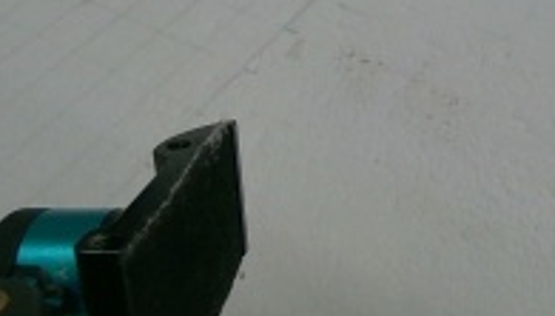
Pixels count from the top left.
The surface at (18,172) appears at a camera distance of 8.1 inches.
The range from the camera to the surface at (479,106) is 7.6 inches.
The distance of the surface at (479,106) from the white gridded mat at pixel (471,52) is about 1.0 inches.
